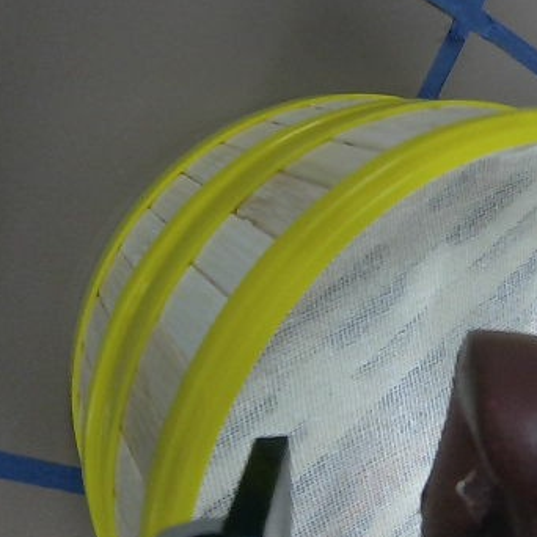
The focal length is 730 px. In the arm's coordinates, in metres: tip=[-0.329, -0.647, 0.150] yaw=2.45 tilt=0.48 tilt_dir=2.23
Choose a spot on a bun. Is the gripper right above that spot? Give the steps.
Bun: pixel (531, 452)
Spot straight below the gripper: (426, 472)
Gap right in the image ~ 0.008 m
Gap up in the image ~ 0.015 m
Image right, in the arm's axes = (cos(yaw), sin(yaw)) = (cos(2.45), sin(2.45)) = (-0.770, 0.638)
Image up, in the arm's axes = (-sin(yaw), cos(yaw)) = (-0.638, -0.770)
Move = gap right * image right + gap up * image up = 0.008 * (-0.770, 0.638) + 0.015 * (-0.638, -0.770) = (-0.016, -0.006) m
New position = tip + move = (-0.329, -0.647) + (-0.016, -0.006) = (-0.345, -0.653) m
Distance to move = sqrt((-0.016)**2 + (-0.006)**2) = 0.017 m
Lined up (within 0.02 m)? 0.017 < 0.02, so yes
